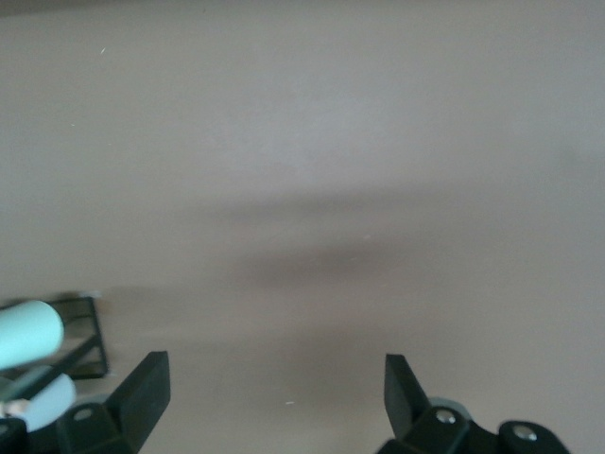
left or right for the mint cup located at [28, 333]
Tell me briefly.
Left.

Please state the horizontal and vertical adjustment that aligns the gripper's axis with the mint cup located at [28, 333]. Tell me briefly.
The gripper should go 12.7 inches left and 3.9 inches down.

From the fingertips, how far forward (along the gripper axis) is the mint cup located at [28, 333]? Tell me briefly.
The mint cup located at [28, 333]: 10.6 inches.

